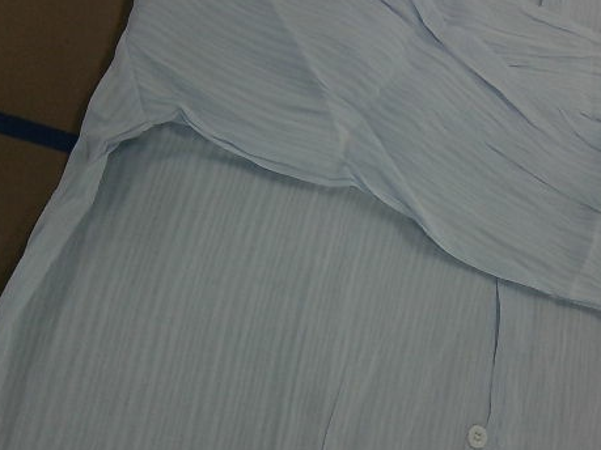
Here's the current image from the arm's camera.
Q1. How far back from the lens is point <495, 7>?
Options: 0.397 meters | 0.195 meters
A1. 0.397 meters

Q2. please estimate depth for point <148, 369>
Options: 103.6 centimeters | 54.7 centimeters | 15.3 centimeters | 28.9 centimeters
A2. 28.9 centimeters

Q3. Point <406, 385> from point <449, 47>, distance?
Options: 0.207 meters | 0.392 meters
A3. 0.207 meters

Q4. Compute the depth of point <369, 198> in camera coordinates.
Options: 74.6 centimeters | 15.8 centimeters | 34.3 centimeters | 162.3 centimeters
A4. 34.3 centimeters

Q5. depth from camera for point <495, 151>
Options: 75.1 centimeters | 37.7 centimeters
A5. 37.7 centimeters

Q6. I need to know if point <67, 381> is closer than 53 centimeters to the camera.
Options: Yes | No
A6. Yes

